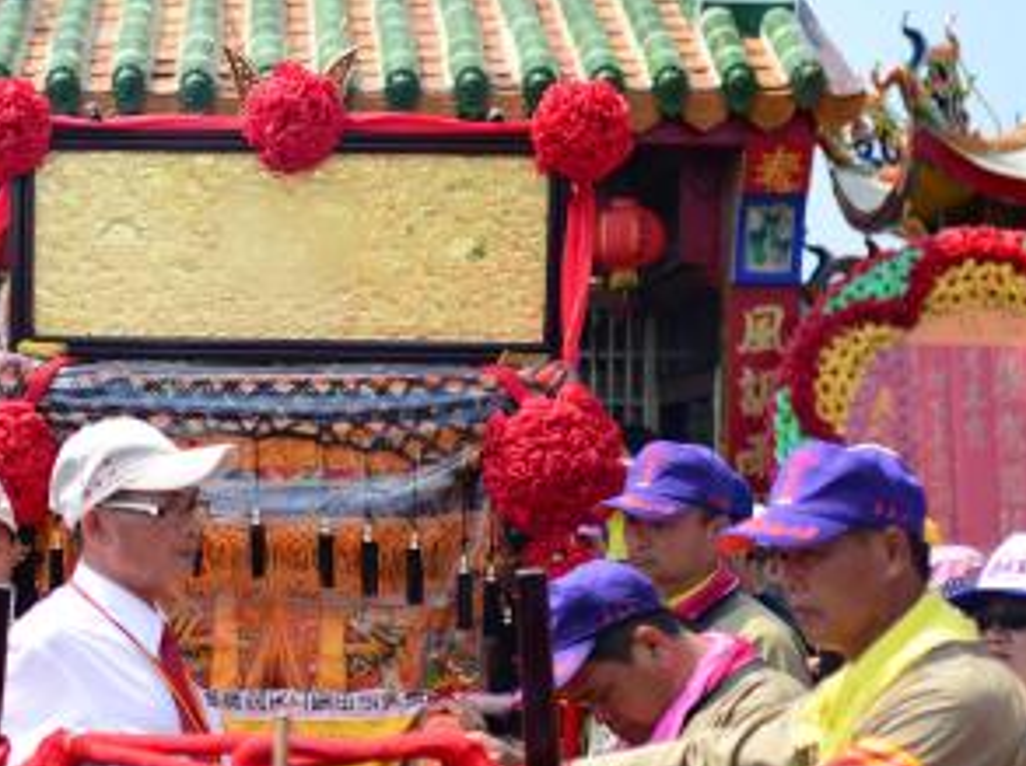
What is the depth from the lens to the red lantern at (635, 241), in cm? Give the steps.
Edge pixels: (625, 195), (625, 287)
Real span across the line of sight ~ 33.2 cm
Apparent span = 287 - 195 = 92 px
Focal length ~ 2400 px
Depth = focal length * real span / apparent span = 2400 * 33.2 / 92 = 866.1 cm
